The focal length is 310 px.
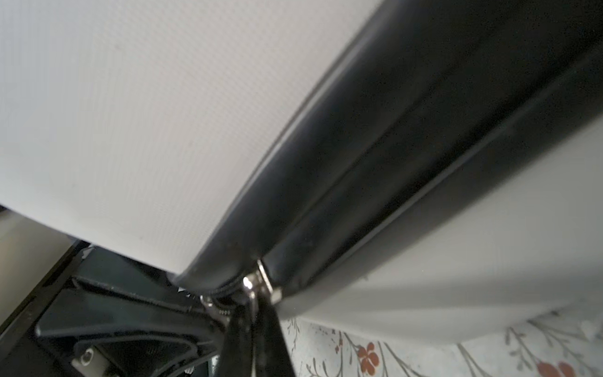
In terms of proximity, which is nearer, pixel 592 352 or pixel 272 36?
pixel 272 36

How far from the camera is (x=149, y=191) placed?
0.205 feet

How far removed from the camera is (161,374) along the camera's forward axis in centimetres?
15.5

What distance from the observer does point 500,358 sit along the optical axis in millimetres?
140

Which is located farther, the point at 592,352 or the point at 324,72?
the point at 592,352

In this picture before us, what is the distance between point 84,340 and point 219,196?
11.7cm

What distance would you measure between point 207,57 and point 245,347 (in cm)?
6.3

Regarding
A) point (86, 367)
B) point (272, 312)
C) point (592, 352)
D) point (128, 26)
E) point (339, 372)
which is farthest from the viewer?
point (339, 372)

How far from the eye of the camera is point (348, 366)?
0.665ft

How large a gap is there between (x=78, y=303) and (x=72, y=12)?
137 millimetres

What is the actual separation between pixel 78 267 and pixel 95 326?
0.034 m

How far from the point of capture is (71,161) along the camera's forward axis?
5.5 centimetres

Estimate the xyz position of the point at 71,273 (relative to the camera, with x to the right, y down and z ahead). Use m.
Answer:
(-0.114, 0.039, 0.145)

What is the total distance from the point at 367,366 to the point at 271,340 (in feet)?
0.426

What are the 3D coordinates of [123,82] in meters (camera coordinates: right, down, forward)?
(-0.029, -0.016, 0.046)

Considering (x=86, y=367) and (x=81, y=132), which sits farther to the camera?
(x=86, y=367)

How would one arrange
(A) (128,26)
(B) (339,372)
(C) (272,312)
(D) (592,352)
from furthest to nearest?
(B) (339,372)
(D) (592,352)
(C) (272,312)
(A) (128,26)

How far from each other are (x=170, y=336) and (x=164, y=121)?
112mm

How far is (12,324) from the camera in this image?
5.13 inches

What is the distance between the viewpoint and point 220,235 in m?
0.073

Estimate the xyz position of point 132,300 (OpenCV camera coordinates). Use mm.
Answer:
(-76, 47, 137)

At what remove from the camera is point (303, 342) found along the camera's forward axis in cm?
24.6

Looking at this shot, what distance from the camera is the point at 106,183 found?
0.195 ft
